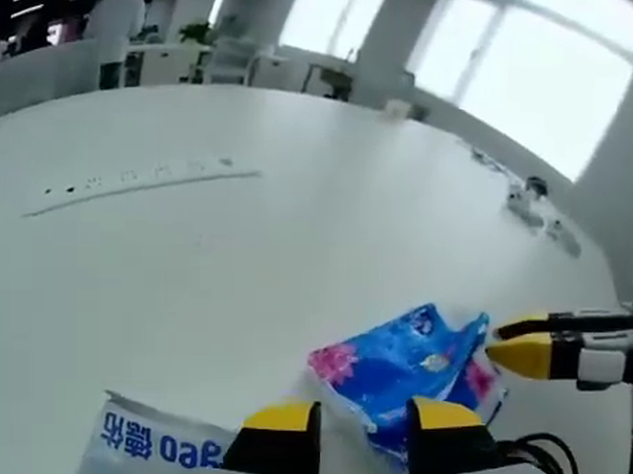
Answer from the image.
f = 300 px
the surface at 510,103 camera depth	171 centimeters
the surface at 209,330 camera depth	17 centimeters
the surface at 218,361 camera depth	15 centimeters
the surface at 564,72 camera depth	130 centimeters
the surface at 403,66 camera depth	234 centimeters
